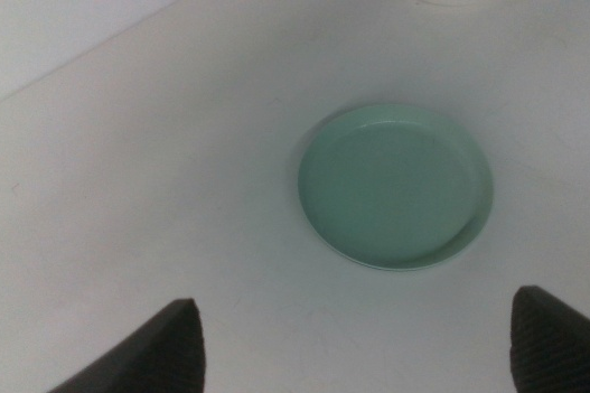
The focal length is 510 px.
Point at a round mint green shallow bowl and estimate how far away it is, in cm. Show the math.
Location: (395, 190)
Endpoints: (299, 187), (492, 187)
Apparent size = 492 − 299 = 193 px
Physical size ≈ 18.6 cm
Distance from the camera = focal length × physical size / apparent size = 510 × 18.6 / 193 = 49.2 cm
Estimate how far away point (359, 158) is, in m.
0.520
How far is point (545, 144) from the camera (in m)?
0.524
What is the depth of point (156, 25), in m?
0.641
